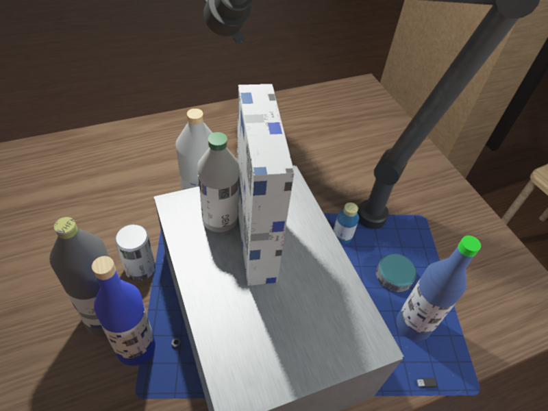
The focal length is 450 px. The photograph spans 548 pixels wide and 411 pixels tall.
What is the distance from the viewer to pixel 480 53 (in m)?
0.732

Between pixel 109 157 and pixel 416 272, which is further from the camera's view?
pixel 109 157

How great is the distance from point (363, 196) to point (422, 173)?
0.205m

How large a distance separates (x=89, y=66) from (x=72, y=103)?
13.34 inches

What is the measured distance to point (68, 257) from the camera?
0.710 meters

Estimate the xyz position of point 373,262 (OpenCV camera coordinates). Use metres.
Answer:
(0.235, 0.133, 1.063)

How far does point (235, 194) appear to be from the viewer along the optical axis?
78.8 centimetres

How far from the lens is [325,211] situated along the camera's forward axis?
3.780 ft

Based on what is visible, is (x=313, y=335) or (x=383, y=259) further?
(x=383, y=259)

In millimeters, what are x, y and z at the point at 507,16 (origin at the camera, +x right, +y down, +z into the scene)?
(346, -279, 668)

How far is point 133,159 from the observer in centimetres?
122.0

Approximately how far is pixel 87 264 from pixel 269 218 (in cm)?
31.5

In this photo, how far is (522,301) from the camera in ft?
3.363

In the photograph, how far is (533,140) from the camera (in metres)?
2.493

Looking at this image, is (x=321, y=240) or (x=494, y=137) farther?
(x=494, y=137)

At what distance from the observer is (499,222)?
117.2 centimetres

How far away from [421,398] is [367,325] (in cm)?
24.9
